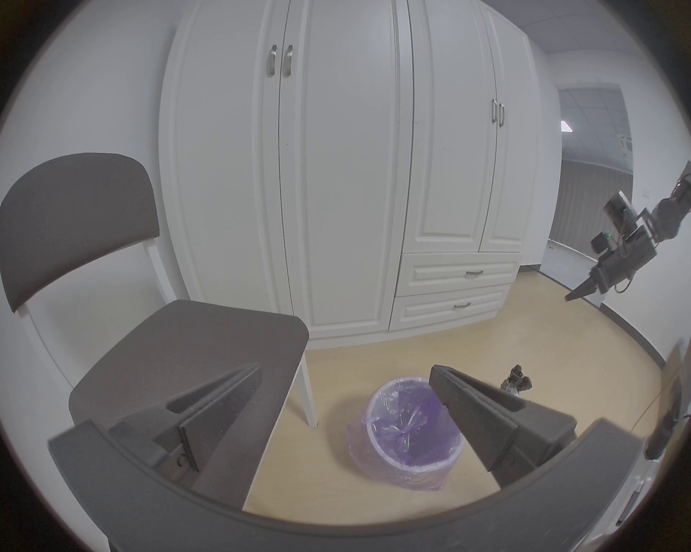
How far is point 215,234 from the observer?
508 mm

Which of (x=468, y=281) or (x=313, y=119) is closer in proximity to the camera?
(x=313, y=119)

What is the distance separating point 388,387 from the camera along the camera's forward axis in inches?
16.03

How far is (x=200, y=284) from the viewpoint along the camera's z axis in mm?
569

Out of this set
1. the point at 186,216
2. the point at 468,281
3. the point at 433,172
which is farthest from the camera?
the point at 468,281

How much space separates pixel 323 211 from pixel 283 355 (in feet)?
1.40

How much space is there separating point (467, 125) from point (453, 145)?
4.25 inches

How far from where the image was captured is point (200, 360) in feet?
0.71

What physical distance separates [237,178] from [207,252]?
0.857ft

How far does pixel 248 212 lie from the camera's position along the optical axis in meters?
0.50

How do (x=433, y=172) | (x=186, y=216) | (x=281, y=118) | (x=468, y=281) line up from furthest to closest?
(x=468, y=281), (x=433, y=172), (x=186, y=216), (x=281, y=118)

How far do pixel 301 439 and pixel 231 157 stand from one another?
864 mm

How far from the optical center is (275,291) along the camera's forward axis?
2.078ft

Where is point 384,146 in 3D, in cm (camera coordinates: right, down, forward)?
(12.0, -39.2, 48.2)

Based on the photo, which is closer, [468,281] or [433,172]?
[433,172]

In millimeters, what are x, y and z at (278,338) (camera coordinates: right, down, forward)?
(-106, 99, 283)

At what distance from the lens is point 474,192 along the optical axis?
1.942ft

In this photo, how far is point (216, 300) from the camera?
0.61m

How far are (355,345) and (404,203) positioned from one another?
2.093 ft

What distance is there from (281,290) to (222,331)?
0.36 meters

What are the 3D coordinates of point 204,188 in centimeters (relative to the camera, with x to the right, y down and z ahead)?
(-41.6, -26.4, 44.0)

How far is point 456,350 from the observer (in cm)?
78.7

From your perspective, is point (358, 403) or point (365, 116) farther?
point (358, 403)
